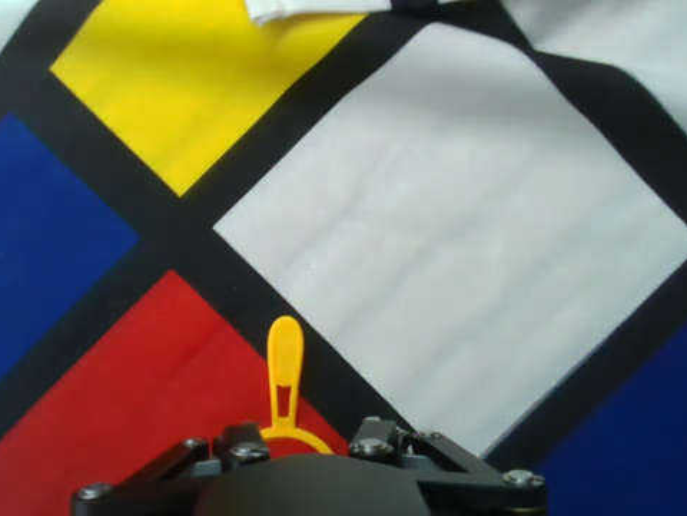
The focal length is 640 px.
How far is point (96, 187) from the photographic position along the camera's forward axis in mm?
296

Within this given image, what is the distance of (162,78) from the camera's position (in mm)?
294

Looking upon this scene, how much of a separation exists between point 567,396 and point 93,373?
0.223 meters

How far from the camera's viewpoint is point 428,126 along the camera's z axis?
300 millimetres

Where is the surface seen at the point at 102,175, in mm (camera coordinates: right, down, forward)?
(-112, -38, 296)

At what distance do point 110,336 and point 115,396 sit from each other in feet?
0.093

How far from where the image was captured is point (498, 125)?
0.301 metres

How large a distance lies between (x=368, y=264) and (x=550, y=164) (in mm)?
96

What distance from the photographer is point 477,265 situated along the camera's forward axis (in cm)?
30.5

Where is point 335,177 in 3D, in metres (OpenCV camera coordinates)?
(-0.004, -0.038, 0.300)

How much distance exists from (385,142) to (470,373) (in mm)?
115

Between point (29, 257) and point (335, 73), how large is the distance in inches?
6.51

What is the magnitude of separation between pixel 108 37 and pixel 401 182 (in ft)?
0.491

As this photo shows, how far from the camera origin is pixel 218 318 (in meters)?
0.302

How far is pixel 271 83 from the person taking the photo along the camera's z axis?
0.296 m

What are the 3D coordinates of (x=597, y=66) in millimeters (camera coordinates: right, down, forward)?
(116, -87, 301)

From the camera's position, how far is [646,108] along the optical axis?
0.303 m

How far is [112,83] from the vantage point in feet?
0.962
